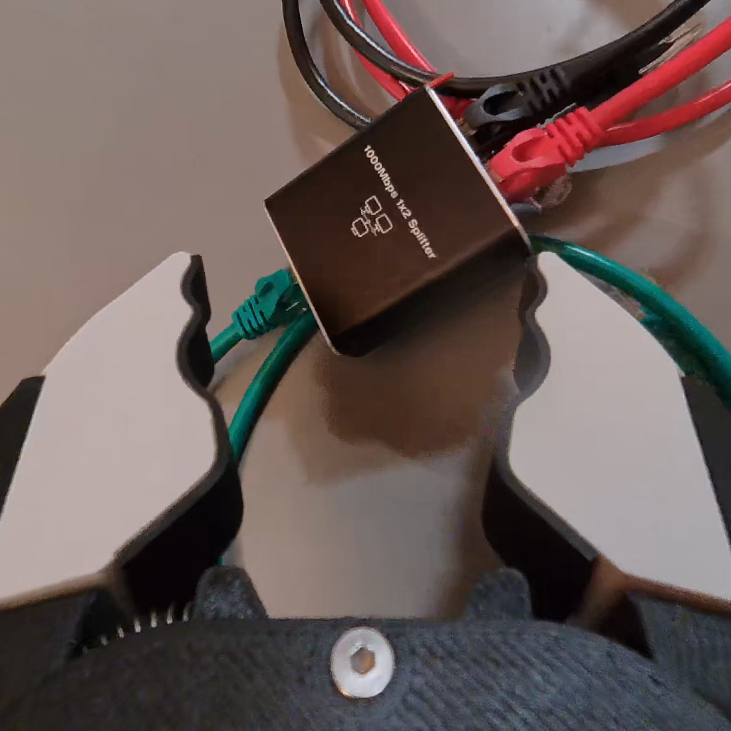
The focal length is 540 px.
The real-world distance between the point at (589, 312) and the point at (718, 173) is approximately ninety-two millimetres.
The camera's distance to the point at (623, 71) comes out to one hundred thirty-five millimetres.
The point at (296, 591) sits one hundred seventy-one millimetres from the camera.
